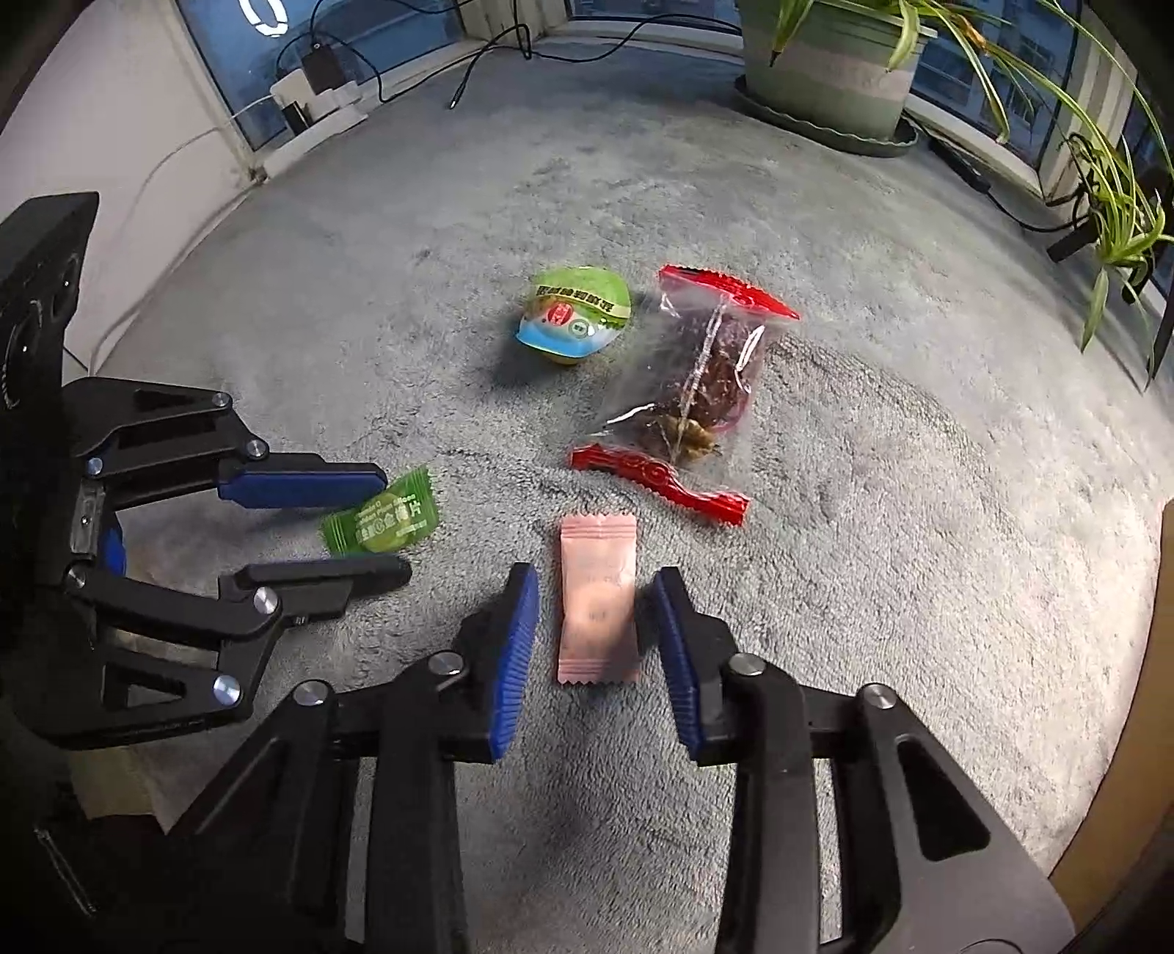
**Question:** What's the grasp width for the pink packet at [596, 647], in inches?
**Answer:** Around 0.8 inches

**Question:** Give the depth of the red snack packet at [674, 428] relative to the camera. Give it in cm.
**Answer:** Around 13.0 centimetres

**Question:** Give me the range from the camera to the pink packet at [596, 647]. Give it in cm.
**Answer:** Around 12.0 centimetres

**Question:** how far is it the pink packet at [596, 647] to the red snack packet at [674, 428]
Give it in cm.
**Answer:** Around 6.7 centimetres

